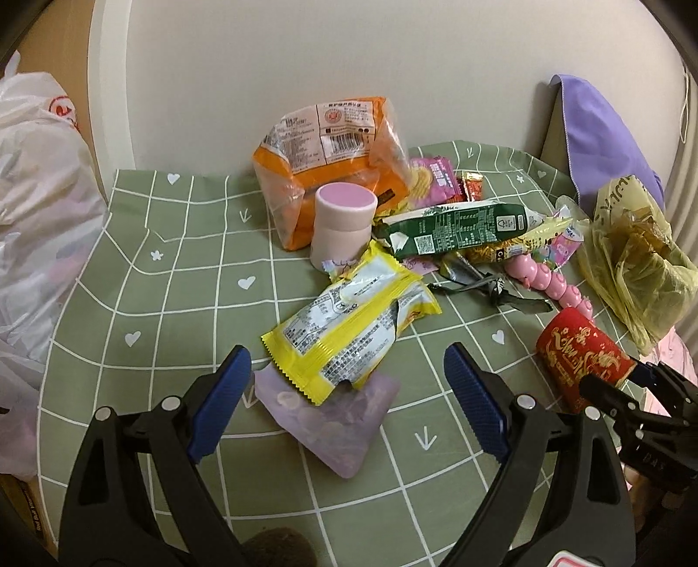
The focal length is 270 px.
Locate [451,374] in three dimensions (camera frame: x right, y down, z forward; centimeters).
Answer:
(4.4, 4.0, 10.3)

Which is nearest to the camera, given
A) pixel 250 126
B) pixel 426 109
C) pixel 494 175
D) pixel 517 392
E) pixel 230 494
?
pixel 230 494

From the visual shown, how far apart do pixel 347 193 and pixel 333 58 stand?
17.0 centimetres

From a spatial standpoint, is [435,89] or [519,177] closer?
[435,89]

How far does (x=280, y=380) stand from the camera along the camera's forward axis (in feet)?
0.480

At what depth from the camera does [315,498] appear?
4.13 inches

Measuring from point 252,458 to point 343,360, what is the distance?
0.078m

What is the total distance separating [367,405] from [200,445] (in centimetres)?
11.0

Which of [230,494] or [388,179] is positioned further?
[388,179]

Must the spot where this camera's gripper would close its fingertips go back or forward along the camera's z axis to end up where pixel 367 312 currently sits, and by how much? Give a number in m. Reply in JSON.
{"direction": "forward", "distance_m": 0.039}

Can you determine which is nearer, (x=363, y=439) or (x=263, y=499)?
(x=263, y=499)

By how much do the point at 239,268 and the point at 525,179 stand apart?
39.9cm

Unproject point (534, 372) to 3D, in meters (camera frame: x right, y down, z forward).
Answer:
(0.156, 0.077, 0.173)

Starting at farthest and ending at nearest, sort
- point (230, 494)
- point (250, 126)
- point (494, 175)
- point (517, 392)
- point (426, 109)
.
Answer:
point (494, 175)
point (426, 109)
point (250, 126)
point (517, 392)
point (230, 494)

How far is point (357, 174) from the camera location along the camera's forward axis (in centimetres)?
24.2

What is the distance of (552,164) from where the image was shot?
32.7 centimetres

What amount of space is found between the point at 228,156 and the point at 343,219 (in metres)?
0.177

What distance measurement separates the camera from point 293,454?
122mm

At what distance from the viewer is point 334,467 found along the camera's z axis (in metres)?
0.120

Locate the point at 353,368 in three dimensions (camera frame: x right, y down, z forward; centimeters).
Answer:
(0.4, 5.1, 14.7)

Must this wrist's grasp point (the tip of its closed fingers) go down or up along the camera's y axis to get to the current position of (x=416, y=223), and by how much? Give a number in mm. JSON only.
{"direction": "up", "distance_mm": 82}

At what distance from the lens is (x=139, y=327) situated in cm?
16.0

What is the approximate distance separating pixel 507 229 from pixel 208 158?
0.320 m

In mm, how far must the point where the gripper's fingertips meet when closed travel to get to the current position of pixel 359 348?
25

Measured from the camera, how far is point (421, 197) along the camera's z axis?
0.261 m

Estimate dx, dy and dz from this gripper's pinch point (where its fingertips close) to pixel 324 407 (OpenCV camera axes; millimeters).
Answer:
(-13, 40, 12)

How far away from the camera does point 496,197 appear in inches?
11.66
